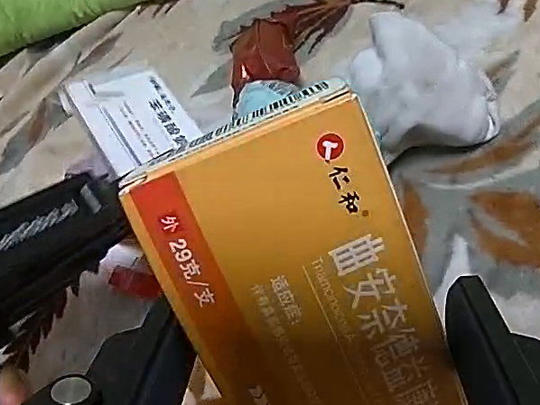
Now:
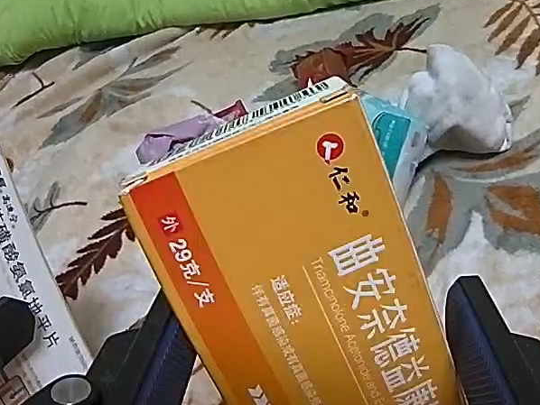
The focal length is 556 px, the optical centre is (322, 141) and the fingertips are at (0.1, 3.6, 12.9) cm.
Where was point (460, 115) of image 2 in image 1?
[419, 110]
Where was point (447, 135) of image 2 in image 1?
[408, 136]
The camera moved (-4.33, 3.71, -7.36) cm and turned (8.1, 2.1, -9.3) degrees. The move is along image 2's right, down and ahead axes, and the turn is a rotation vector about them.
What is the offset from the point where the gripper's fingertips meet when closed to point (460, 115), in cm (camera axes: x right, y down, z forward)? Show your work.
Same point in image 1: (419, 110)
Lens distortion: small
With the camera's turn undone = (419, 110) rotated by (-8.1, -2.1, 9.3) degrees = (396, 203)
Disparity in y = 203 - 115 = 88 px
Pixels from centre = 203 - 141 = 62 px
Depth = (focal length * move down - pixels from centre * move ahead) / disparity = (556 * 3.71 - 62 * (-7.36)) / 88 = (2062.76 - (-456.32)) / 88 = 2519.08 / 88 = 28.6 cm
Right of the camera ~ 7.3 cm
Down from the camera ~ -1.3 cm
Offset = (right, down, depth) - fingertips = (7.3, -1.3, 28.6) - (0.1, 3.6, 12.9) = (7.2, -4.9, 15.7) cm
Is that point where the fingertips would close? no
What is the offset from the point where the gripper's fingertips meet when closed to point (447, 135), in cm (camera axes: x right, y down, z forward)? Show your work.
Same point in image 1: (408, 136)
Lens distortion: small
With the camera's turn undone = (408, 136) rotated by (-8.1, -2.1, 9.3) degrees = (381, 227)
Disparity in y = 227 - 135 = 92 px
Pixels from centre = 227 - 141 = 86 px
Depth = (focal length * move down - pixels from centre * move ahead) / disparity = (556 * 3.71 - 86 * (-7.36)) / 92 = (2062.76 - (-632.96)) / 92 = 2695.72 / 92 = 29.3 cm
Right of the camera = (x - centre x) * depth / focal length = (447 - 322) * 29.3 / 556 = 6.6 cm
Down from the camera = (y - centre y) * depth / focal length = (135 - 141) * 29.3 / 556 = -0.3 cm
Offset = (right, down, depth) - fingertips = (6.6, -0.3, 29.3) - (0.1, 3.6, 12.9) = (6.5, -3.9, 16.4) cm
Is that point where the fingertips would close? no
